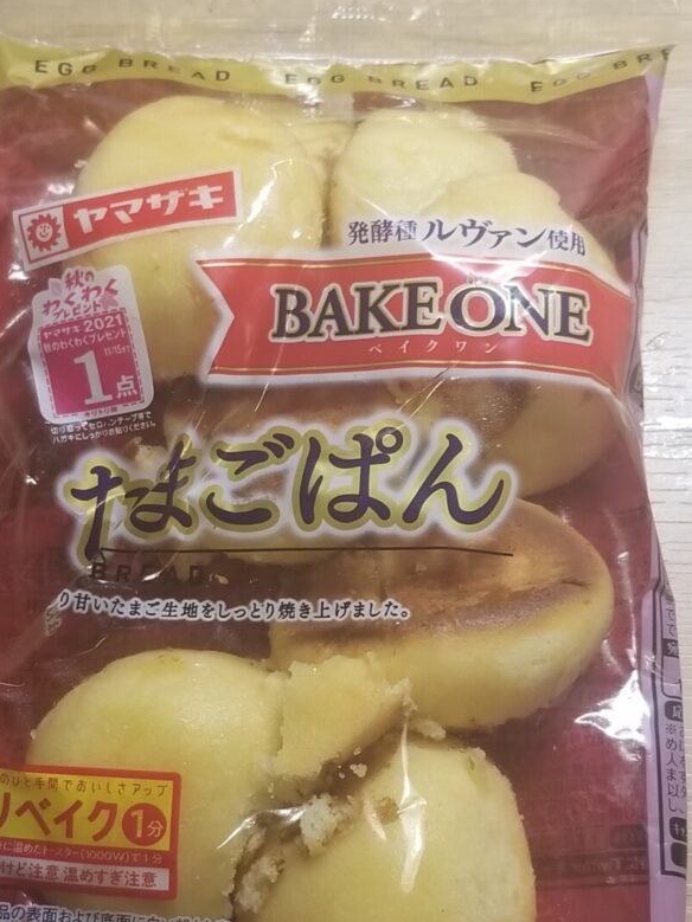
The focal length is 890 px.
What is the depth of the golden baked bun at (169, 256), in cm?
21.5
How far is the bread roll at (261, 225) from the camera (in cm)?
21.5
